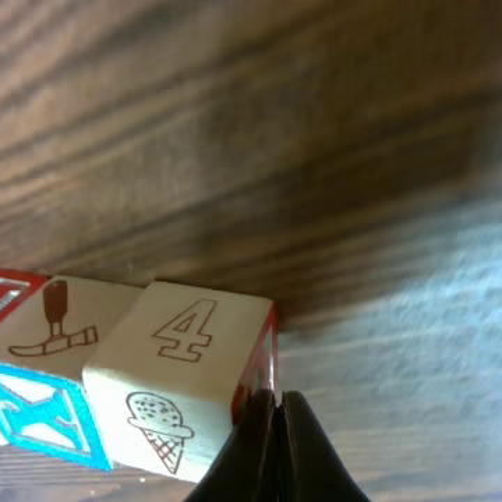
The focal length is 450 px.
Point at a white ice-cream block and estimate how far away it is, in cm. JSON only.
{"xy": [175, 370], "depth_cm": 8.5}
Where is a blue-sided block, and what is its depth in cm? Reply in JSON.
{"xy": [35, 402], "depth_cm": 9.6}
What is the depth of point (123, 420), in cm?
9.0
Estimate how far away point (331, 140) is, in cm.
8.0
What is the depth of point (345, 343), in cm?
10.3
